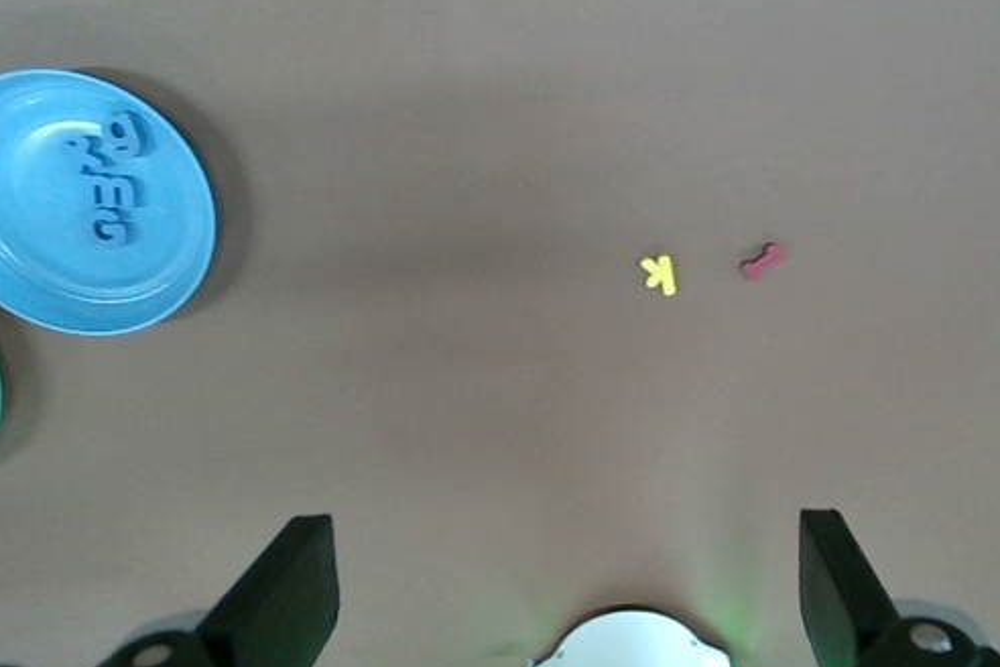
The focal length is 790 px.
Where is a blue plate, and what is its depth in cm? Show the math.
Location: (90, 200)
Edges: (90, 78), (90, 334)
Apparent span = 334 - 78 = 256 px
Real span ~ 19.5 cm
Distance = focal length * real span / apparent span = 790 * 19.5 / 256 = 60.2 cm
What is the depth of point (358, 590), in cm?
71.2
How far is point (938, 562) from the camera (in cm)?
73.1
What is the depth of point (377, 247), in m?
0.606
